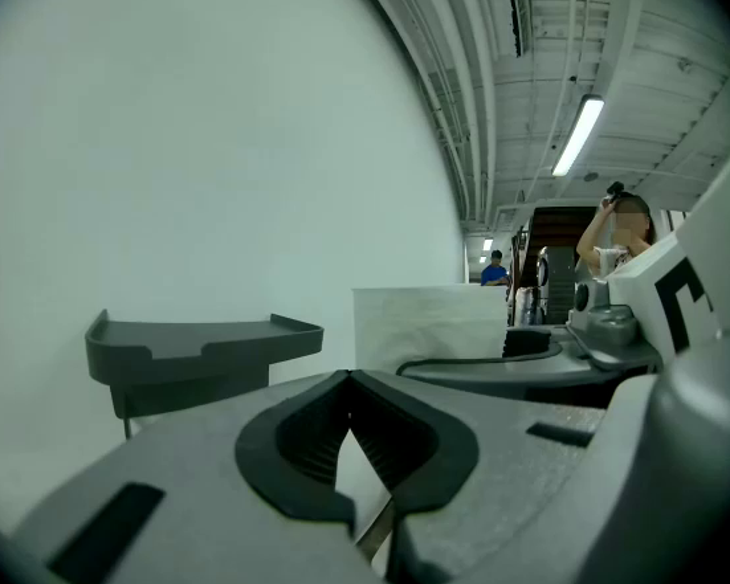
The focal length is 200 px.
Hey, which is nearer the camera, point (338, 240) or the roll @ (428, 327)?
The roll @ (428, 327).
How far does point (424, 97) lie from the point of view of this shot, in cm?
Approximately 115.3 cm.
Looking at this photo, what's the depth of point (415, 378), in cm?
Approximately 9.4 cm.
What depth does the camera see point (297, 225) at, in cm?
Approximately 25.8 cm.
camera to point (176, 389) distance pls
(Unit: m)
Approximately 0.131 m.
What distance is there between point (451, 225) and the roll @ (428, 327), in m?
Approximately 2.171 m.
